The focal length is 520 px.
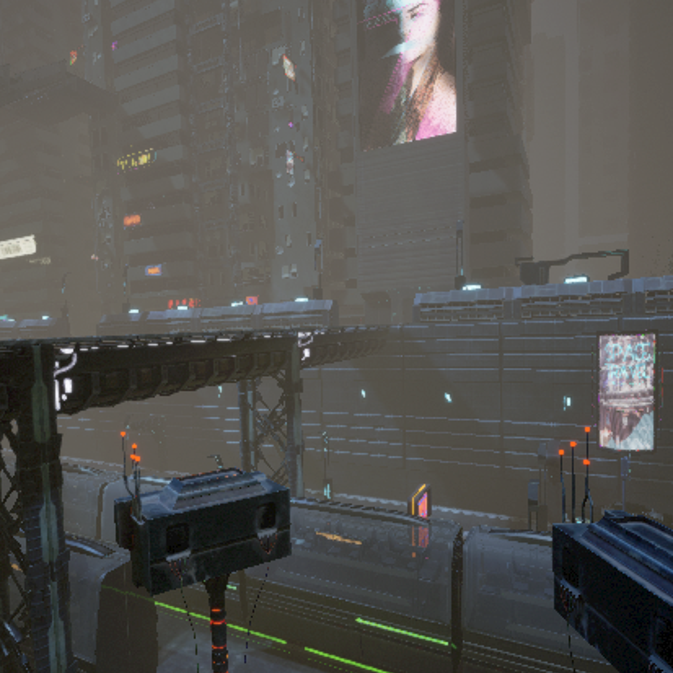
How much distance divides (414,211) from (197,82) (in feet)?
95.0

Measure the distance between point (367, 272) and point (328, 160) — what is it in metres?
17.9

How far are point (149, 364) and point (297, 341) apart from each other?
392 inches

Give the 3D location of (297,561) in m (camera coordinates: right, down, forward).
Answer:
(-1.74, 9.55, 21.55)

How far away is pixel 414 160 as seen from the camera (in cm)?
4635

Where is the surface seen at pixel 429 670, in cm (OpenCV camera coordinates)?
(306, 1141, 1778)

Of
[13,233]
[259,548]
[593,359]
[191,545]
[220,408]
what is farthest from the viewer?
[13,233]

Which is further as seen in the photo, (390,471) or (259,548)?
(390,471)

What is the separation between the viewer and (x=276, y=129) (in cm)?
5278

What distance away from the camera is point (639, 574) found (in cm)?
616

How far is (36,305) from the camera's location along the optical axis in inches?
2681

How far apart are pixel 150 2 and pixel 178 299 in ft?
103

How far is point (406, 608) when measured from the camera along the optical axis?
773 inches

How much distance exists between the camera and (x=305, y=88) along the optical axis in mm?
51544

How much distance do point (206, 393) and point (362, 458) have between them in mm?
14205

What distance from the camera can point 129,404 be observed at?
45189 mm

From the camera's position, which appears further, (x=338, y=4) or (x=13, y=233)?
(x=13, y=233)

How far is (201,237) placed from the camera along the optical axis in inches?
2149

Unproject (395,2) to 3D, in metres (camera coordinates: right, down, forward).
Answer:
(6.03, -37.67, 62.95)

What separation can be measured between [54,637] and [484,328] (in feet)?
92.6

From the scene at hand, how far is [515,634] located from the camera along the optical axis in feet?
59.8

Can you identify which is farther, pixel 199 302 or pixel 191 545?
pixel 199 302

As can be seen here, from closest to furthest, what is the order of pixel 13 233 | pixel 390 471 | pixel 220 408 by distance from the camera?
pixel 390 471 < pixel 220 408 < pixel 13 233
